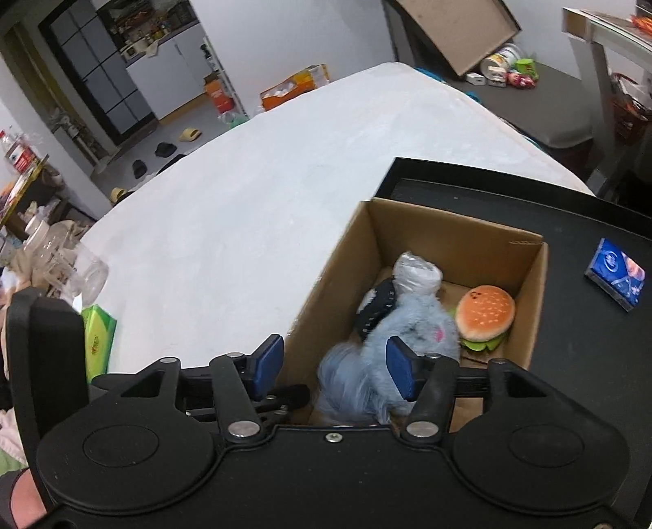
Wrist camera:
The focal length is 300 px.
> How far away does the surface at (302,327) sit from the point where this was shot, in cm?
20.5 centimetres
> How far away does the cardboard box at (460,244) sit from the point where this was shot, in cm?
23.2 centimetres
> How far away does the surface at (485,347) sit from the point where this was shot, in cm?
23.1 centimetres
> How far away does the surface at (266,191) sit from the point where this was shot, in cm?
45.7 centimetres
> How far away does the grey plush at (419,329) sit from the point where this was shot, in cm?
20.8 centimetres
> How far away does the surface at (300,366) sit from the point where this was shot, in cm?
21.4 centimetres
